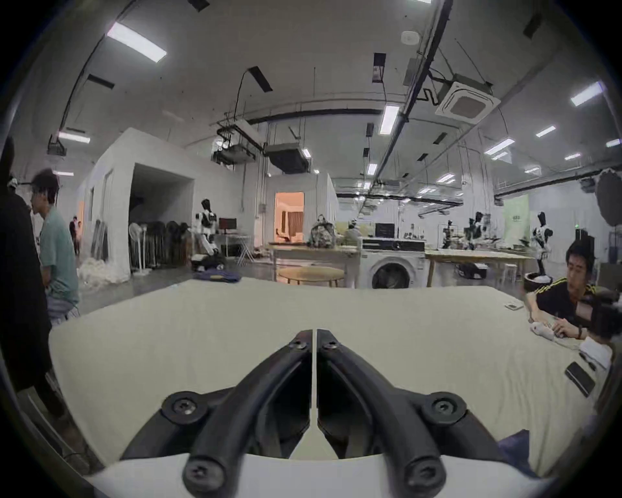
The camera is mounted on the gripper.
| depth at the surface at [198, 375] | 0.29 metres |
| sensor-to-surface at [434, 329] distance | 0.52 metres |
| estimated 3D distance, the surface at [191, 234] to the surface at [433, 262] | 5.14 metres |
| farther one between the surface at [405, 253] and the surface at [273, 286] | The surface at [405, 253] |
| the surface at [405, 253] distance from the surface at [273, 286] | 1.12 metres |
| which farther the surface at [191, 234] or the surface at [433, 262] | The surface at [191, 234] |
